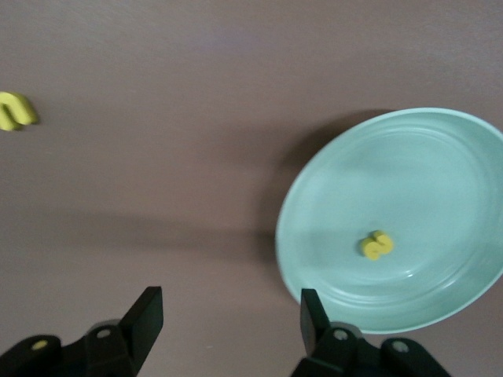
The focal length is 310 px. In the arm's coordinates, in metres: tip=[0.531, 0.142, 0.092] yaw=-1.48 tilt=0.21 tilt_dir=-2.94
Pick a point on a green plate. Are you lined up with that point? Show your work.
Green plate: at (409, 181)
Where the gripper would land: (236, 222)
Offset right in the picture ~ 0.140 m
Offset up in the picture ~ 0.035 m
Picture right, in the arm's axes = (cos(yaw), sin(yaw)) = (cos(-1.48), sin(-1.48)) = (0.091, -0.996)
Picture up, in the arm's axes = (-sin(yaw), cos(yaw)) = (0.996, 0.091)
Move = offset right * picture right + offset up * picture up = 0.140 * (0.091, -0.996) + 0.035 * (0.996, 0.091) = (0.048, -0.136) m
Goal = tip + move = (0.531, 0.142) + (0.048, -0.136) = (0.579, 0.006) m
Length of the move = sqrt(0.048**2 + (-0.136)**2) = 0.144 m
Lined up (within 0.02 m)? 0.144 >= 0.02, so no
